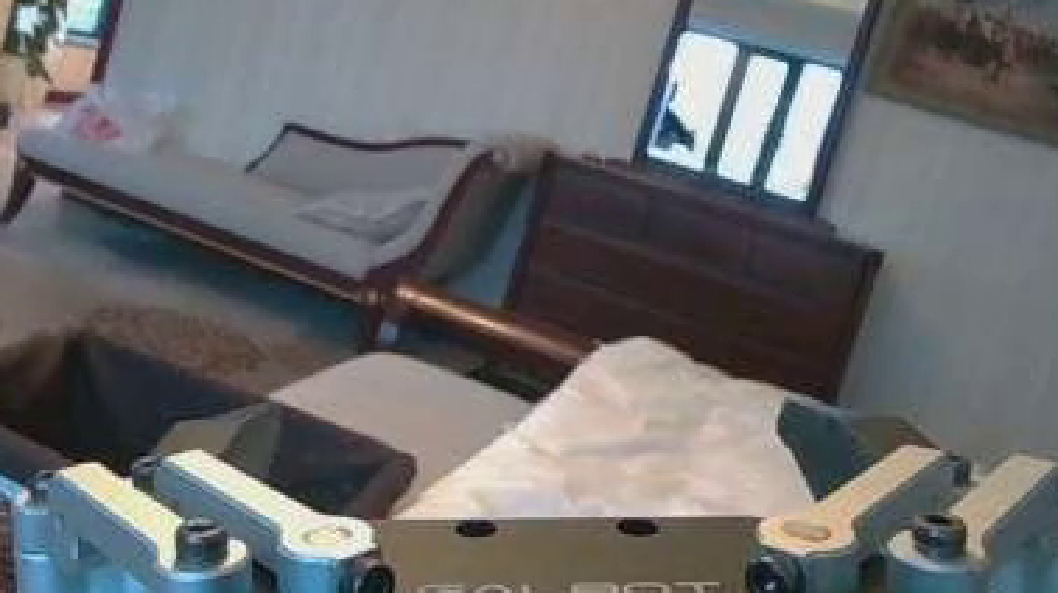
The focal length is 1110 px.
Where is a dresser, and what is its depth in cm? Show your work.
Location: (754, 289)
Edge pixels: (531, 230), (860, 318)
Size in pixels = √((860 − 531)² + (318 − 230)²) = 341 px
True size ≈ 147.9 cm
Depth = focal length × true size / size in pixels = 1110 × 147.9 / 341 = 481.4 cm
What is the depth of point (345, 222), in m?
5.064
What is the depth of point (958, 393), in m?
5.235
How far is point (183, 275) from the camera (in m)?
5.449
